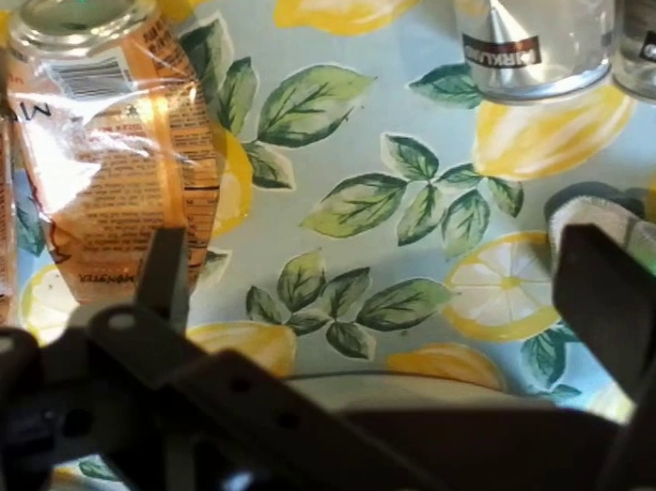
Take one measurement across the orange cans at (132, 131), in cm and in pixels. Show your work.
Physical size: about 8.1 cm
Opposite edges: (24, 164), (205, 110)
Size in the image = sqrt((205 - 24)^2 + (164 - 110)^2) = 189 px
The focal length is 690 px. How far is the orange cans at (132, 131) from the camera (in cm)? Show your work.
Distance from the camera = focal length * physical size / size in the image = 690 * 8.1 / 189 = 29.6 cm
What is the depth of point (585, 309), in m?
0.15
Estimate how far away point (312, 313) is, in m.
0.38
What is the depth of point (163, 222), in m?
0.31
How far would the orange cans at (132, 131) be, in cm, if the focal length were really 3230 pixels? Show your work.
Distance from the camera = focal length * physical size / size in the image = 3230 * 8.1 / 189 = 138.4 cm
